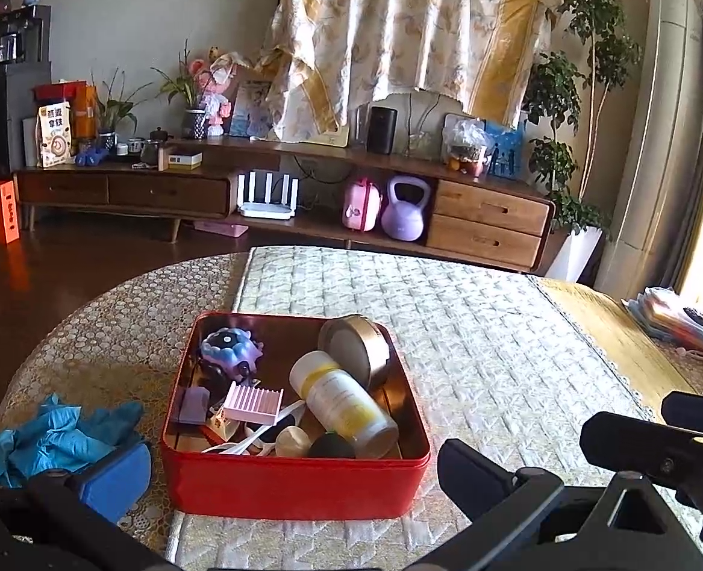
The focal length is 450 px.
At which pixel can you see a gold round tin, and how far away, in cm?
(354,347), 38.0 cm

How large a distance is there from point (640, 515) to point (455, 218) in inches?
71.06

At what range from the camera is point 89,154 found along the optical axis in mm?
1820

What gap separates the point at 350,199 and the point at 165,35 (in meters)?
1.21

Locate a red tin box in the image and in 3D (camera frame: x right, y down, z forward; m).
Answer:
[293,486], at (-0.036, 0.128, 0.267)

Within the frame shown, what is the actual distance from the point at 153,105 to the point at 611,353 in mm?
2124

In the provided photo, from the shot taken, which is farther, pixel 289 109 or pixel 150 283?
pixel 289 109

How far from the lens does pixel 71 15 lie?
171.2 cm

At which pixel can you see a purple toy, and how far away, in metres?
[229,350], 0.373 metres

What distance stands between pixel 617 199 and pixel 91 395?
7.147ft

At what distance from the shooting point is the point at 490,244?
184.0 centimetres

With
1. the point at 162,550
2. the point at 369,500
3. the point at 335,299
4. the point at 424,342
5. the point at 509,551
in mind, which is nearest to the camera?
the point at 509,551

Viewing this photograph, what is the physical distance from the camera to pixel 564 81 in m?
1.60

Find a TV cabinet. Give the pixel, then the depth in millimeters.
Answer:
(487,218), 1802 millimeters

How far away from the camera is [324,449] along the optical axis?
0.31 m

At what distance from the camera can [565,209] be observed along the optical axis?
5.767 ft

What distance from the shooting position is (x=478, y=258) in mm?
1864

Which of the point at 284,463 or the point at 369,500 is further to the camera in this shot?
the point at 369,500

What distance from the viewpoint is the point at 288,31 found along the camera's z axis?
164.8cm

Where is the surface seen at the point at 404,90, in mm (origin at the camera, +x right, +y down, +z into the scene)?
(247, -849, 1826)

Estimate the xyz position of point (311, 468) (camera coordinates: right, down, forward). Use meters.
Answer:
(-0.023, 0.112, 0.261)
